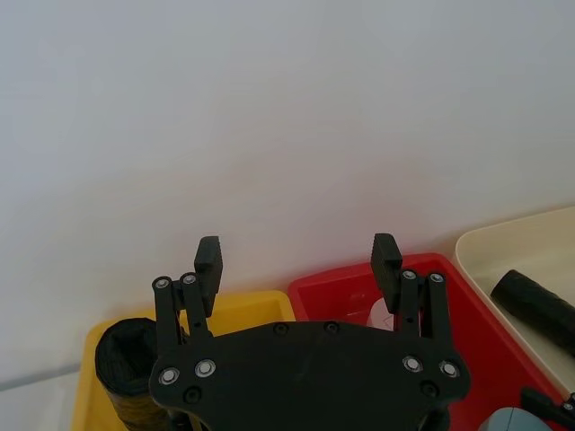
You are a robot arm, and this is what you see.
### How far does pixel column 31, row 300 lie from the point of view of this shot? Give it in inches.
10.6 in

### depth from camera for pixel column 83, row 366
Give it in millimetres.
293 mm

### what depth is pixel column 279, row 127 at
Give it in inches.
10.6 in

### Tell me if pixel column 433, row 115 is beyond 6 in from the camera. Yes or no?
yes

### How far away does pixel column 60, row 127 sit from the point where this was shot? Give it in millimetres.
211 mm

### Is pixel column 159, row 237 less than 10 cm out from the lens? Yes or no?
no

